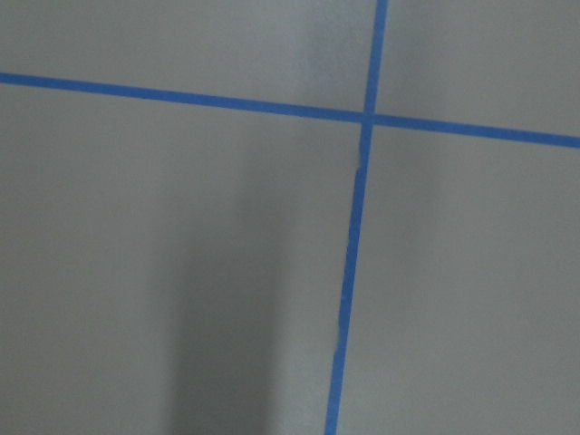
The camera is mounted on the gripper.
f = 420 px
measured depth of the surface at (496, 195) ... 36.4 centimetres.
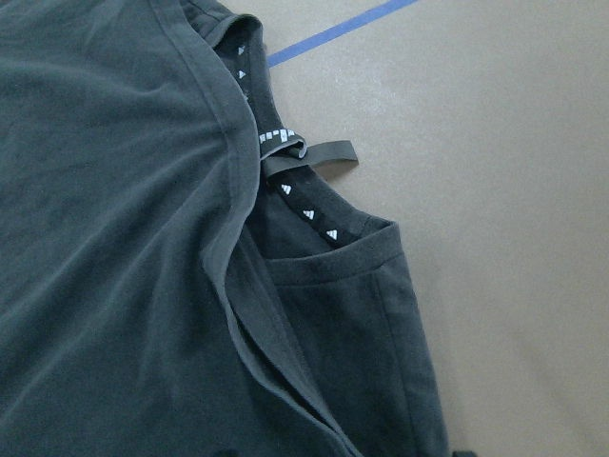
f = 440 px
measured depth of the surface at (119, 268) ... 24.8 centimetres.
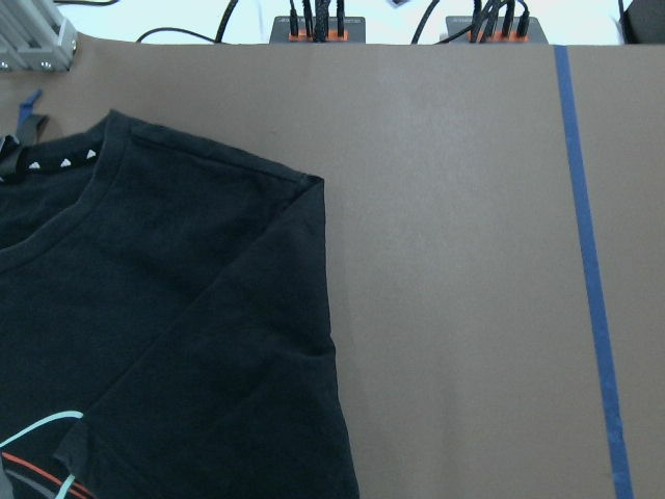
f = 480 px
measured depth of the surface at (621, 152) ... 34.2 centimetres.
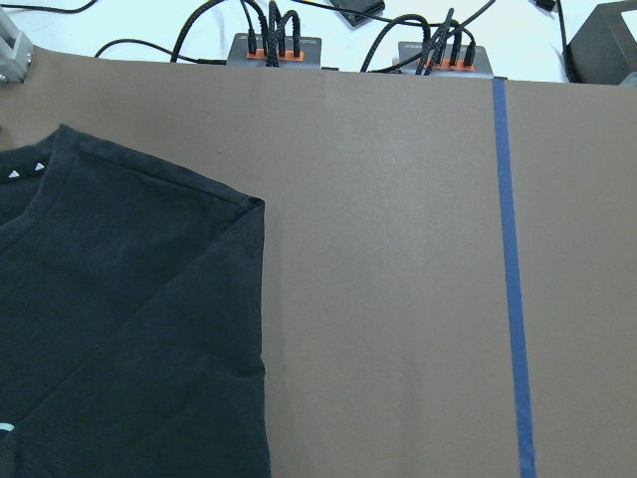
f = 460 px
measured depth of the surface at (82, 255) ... 31.9 centimetres.
